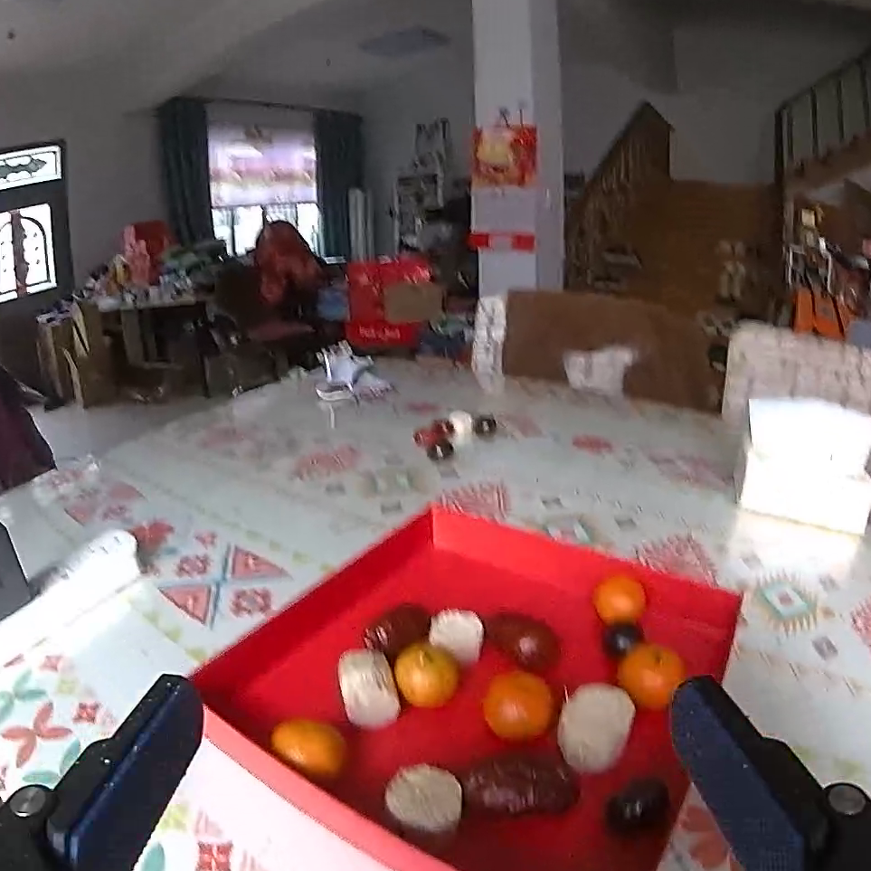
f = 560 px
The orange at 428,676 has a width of 33 mm.
